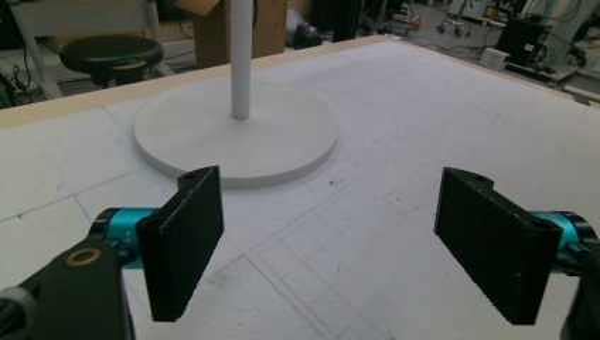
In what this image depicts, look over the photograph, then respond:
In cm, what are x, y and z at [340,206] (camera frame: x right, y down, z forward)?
(3.3, 3.0, 25.4)

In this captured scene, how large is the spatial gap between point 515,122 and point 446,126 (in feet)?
0.380

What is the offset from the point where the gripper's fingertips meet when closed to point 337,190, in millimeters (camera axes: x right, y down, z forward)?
(23, 10, 156)

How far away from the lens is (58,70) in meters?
1.662

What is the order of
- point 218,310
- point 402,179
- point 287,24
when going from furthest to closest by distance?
point 287,24, point 402,179, point 218,310

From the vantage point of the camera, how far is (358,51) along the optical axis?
24.19 inches

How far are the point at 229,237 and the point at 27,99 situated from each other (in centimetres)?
182.6

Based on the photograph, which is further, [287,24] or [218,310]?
[287,24]

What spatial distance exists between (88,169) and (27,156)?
2.28 inches

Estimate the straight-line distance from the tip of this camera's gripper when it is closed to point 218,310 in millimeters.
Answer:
111

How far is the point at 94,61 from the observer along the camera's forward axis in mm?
976

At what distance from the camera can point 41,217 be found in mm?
215

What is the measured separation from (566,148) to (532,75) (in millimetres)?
3011

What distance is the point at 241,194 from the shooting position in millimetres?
254

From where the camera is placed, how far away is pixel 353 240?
0.745ft

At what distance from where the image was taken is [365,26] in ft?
11.315

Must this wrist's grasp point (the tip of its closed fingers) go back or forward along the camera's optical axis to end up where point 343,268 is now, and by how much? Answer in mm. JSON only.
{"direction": "forward", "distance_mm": 93}

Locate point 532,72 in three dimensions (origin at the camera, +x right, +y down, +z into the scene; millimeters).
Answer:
(2055, -858, 2690)

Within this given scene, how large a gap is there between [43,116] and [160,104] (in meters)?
0.116

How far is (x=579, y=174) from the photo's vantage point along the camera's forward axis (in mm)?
329

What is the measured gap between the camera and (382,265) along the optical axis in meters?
0.211

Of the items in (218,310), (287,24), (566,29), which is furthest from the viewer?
(566,29)

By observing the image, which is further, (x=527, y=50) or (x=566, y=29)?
(x=566, y=29)

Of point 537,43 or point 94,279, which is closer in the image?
point 94,279

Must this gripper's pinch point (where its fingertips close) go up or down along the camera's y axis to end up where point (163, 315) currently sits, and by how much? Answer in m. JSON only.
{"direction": "down", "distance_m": 0.027}

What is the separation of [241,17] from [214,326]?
0.240m

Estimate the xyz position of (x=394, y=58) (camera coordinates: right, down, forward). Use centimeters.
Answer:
(18.3, -21.7, 59.7)
